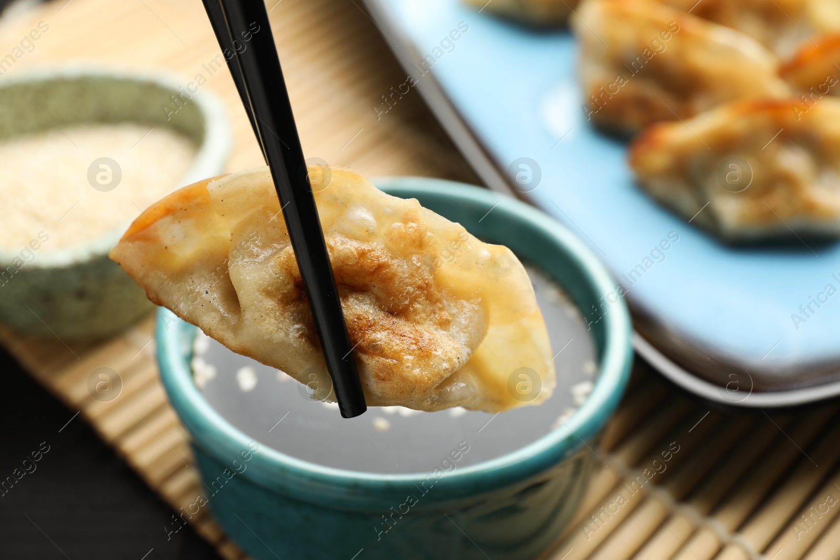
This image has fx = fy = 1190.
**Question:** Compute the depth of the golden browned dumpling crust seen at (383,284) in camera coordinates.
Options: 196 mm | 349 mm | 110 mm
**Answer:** 196 mm

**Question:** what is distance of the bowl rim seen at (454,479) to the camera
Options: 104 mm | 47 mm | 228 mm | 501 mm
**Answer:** 228 mm

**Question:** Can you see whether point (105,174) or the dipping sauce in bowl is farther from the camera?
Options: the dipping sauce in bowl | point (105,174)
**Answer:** point (105,174)

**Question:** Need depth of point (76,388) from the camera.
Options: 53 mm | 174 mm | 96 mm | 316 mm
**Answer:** 316 mm

